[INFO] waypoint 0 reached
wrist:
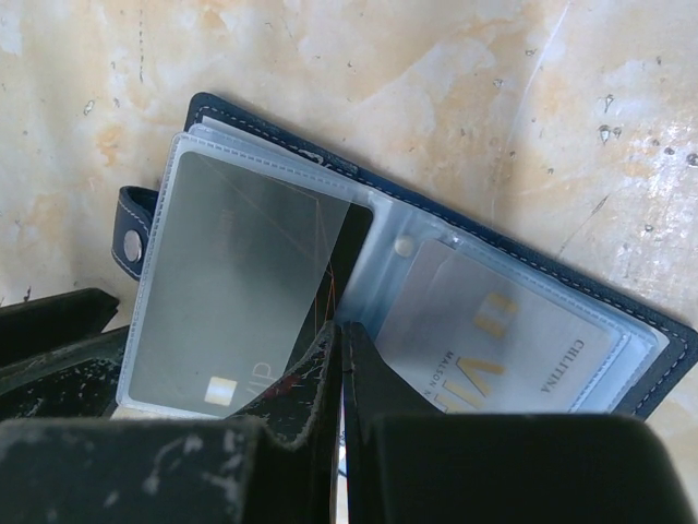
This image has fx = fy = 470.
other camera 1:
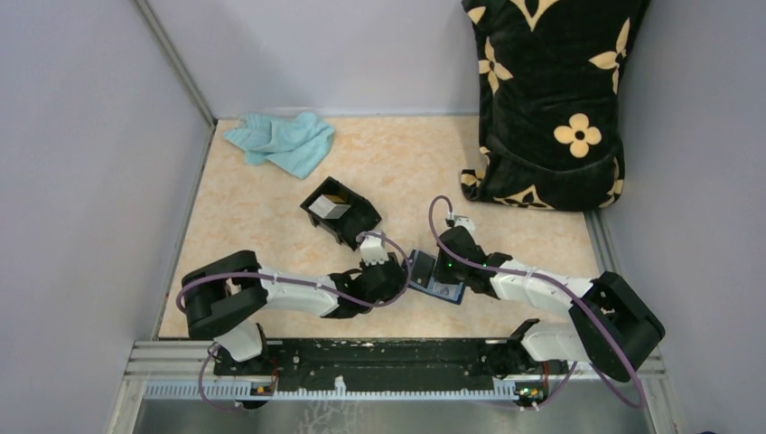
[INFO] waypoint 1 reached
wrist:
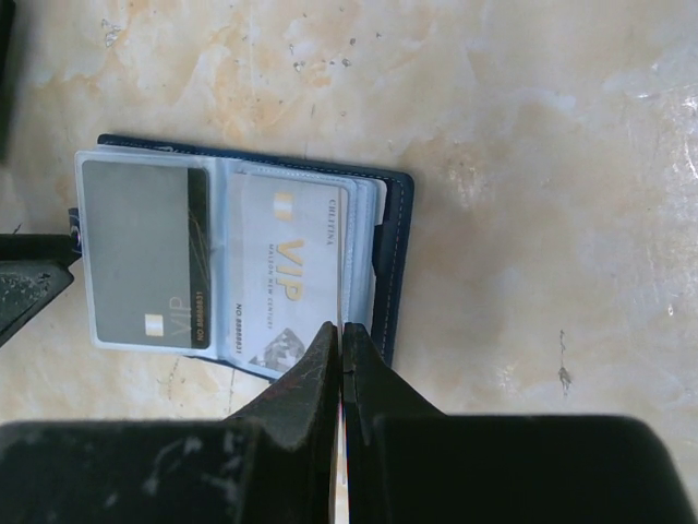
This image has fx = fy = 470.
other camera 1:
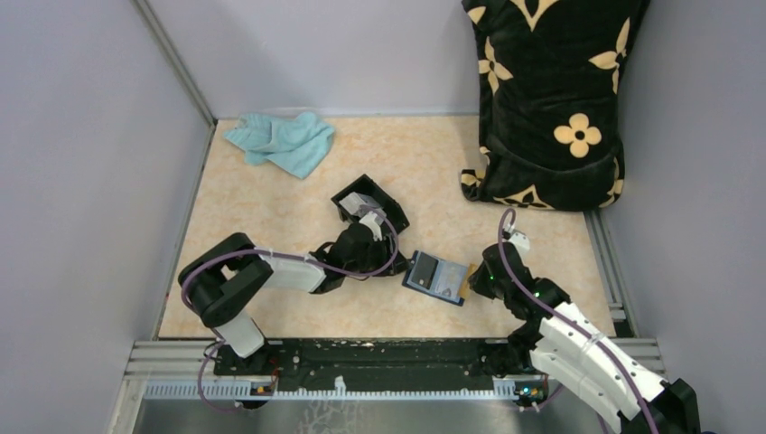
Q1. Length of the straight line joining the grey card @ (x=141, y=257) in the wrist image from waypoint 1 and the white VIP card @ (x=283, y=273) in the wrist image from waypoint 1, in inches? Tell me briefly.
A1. Best guess: 2.7 in.

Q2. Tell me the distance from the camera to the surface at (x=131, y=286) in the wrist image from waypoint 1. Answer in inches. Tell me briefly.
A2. 8.6 in.

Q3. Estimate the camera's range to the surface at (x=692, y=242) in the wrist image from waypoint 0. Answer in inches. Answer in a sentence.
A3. I'd estimate 4.5 in.

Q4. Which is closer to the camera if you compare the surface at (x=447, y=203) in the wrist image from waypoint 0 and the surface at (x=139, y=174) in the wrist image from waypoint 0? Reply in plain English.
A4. Closer: the surface at (x=447, y=203) in the wrist image from waypoint 0

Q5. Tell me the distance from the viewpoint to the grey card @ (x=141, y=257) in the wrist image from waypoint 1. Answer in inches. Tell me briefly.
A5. Approximately 8.4 in.

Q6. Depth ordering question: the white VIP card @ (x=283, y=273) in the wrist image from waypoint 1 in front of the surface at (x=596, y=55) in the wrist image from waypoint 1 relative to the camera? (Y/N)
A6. N

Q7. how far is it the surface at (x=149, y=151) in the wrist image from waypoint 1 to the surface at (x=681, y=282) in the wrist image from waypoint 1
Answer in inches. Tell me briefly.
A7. 8.3 in or so.

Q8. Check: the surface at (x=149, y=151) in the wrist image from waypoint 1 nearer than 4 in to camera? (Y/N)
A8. N

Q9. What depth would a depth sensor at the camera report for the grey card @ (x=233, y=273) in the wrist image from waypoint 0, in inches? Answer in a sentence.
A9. It's roughly 5.5 in from the lens.

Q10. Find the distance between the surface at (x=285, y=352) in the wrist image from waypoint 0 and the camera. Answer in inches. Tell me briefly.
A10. Estimated at 5.9 in.

